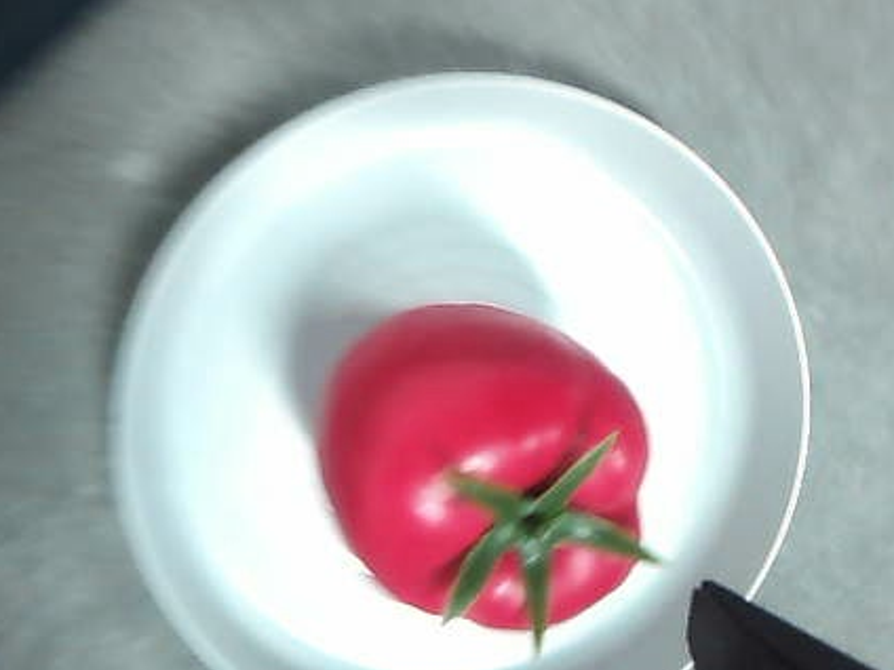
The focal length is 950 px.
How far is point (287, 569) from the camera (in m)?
0.271
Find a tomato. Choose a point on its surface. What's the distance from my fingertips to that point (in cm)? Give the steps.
Where the fingertips would meet: at (348, 614), depth ≈ 12.3 cm
Tomato: at (462, 405), depth ≈ 20.7 cm
Forward = object depth - fingertip depth = 20.7 - 12.3 = 8.4 cm
Right of the fingertips ≈ 2.5 cm
Down from the fingertips ≈ -2.5 cm
Total distance = √(forward² + right² + down²) = √(8.4² + 2.5² + (-2.5)²) = 9.1 cm
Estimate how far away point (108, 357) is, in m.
0.258
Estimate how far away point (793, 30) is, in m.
0.252
